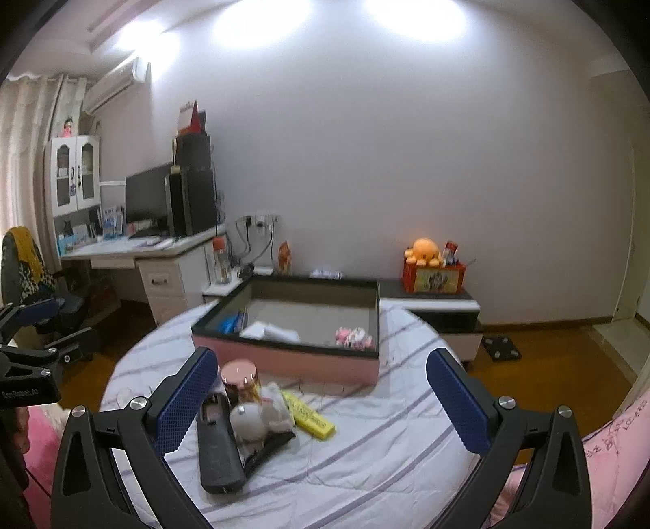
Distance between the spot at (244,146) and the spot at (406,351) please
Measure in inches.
56.6 inches
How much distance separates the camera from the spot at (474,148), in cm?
112.1 centimeters
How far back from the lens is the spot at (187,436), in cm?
21.7 centimeters
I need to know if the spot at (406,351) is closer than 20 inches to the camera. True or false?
true
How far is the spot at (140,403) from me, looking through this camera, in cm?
6.0 centimeters
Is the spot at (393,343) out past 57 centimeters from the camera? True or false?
false
